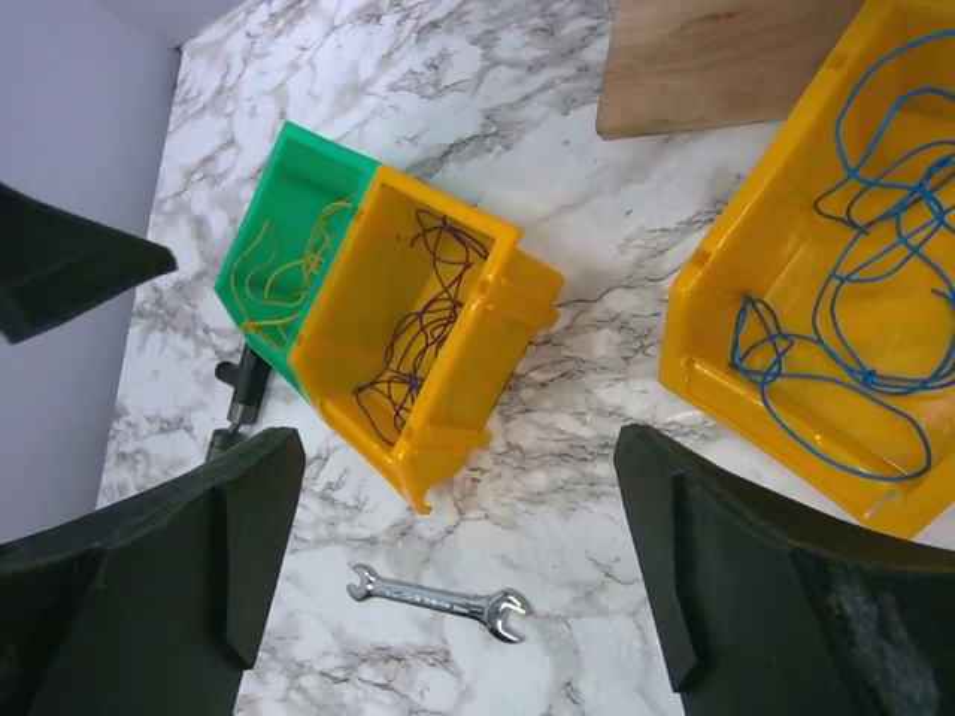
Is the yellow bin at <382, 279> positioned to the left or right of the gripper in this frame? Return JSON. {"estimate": "left"}
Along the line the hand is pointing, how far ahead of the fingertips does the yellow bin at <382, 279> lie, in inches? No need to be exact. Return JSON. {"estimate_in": 9}
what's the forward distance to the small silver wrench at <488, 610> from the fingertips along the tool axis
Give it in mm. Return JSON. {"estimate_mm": 32}
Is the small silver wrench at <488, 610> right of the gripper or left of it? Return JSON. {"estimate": "right"}
